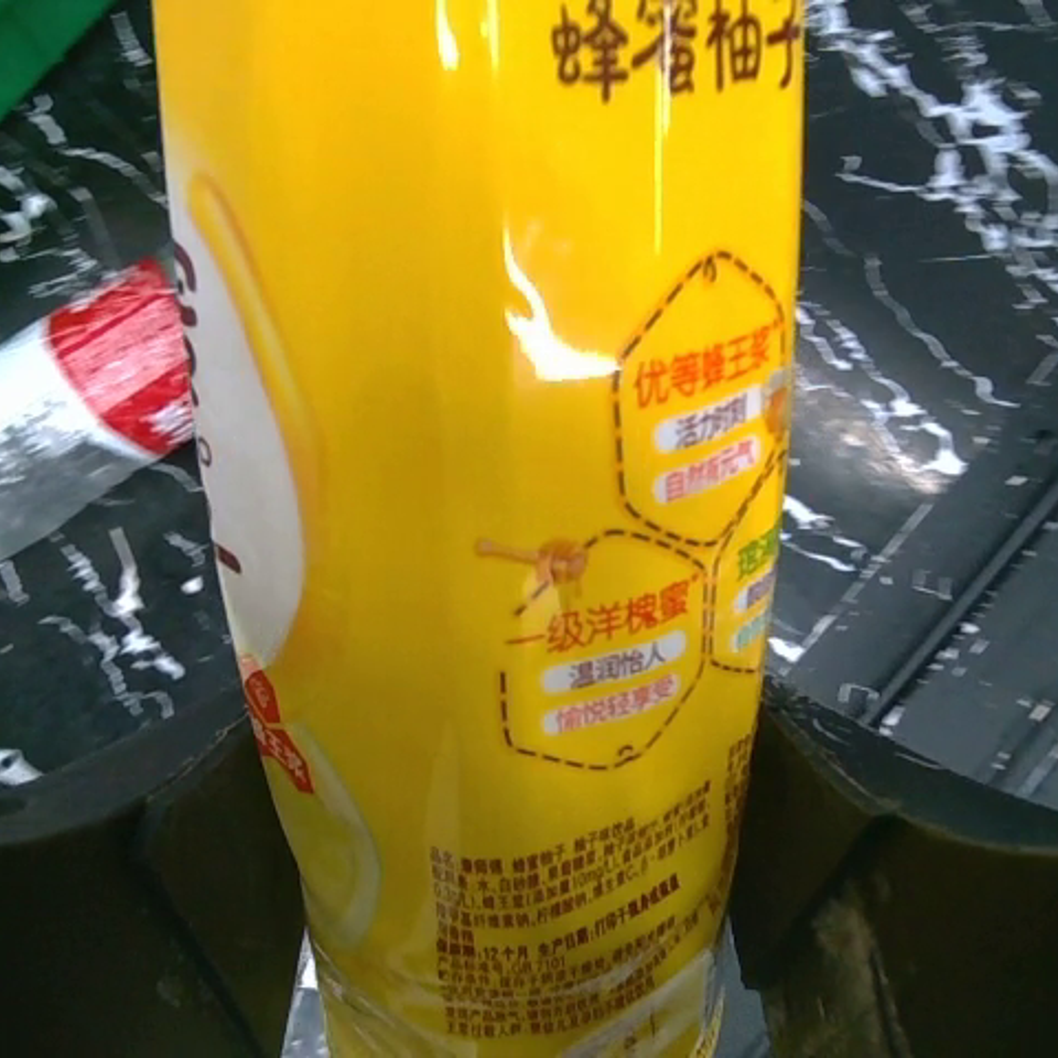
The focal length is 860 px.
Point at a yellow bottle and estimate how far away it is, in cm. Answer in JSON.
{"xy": [486, 232], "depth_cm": 5.7}
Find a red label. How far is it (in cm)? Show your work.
Position in the image: (117, 342)
Edges: (96, 294), (181, 443)
Span in pixels = √((181 - 96)² + (443 - 294)²) = 172 px
True span ≈ 5.7 cm
Distance from the camera = focal length × true span / span in pixels = 860 × 5.7 / 172 = 28.5 cm
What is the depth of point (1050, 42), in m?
0.385
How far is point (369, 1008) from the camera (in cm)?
9.7
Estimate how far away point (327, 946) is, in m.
0.098
